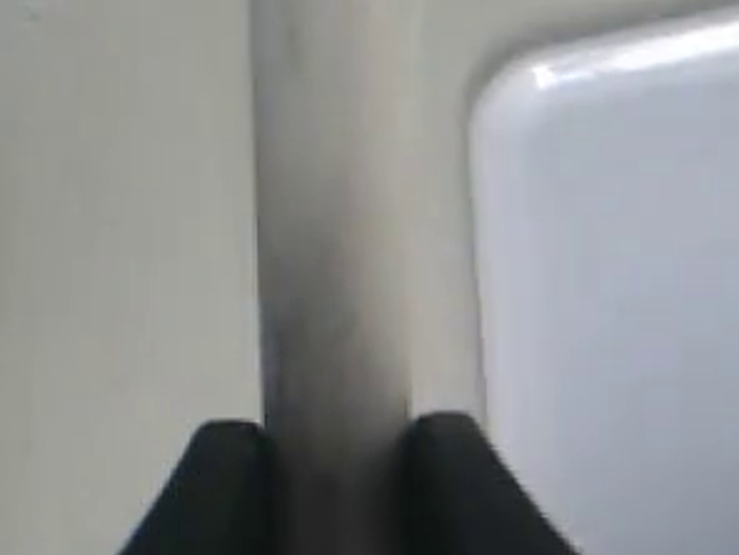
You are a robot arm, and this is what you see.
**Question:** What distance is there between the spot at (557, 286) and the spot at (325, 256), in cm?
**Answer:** Approximately 30.5 centimeters

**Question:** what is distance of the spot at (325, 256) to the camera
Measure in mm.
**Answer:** Approximately 98 millimeters

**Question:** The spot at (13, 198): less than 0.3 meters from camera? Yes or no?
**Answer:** No

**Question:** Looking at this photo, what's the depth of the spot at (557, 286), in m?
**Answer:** Approximately 0.396 meters

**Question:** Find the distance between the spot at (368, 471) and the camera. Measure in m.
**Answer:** Approximately 0.105 meters

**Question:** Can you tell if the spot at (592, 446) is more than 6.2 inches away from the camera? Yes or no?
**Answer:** Yes

